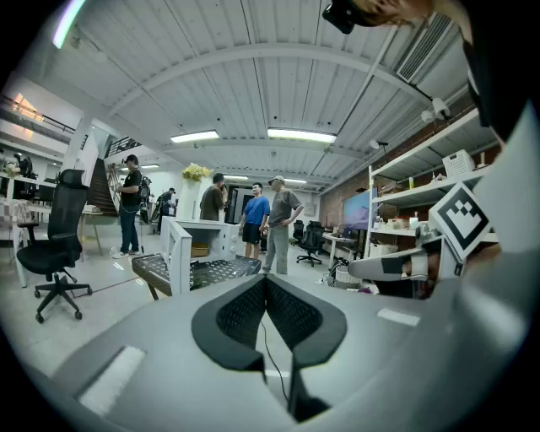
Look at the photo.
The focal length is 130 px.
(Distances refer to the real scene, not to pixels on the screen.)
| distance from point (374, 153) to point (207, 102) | 339 cm |
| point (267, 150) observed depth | 330 cm |
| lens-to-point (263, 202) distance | 229 cm |
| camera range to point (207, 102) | 170 cm |
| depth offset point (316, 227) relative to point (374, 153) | 133 cm |
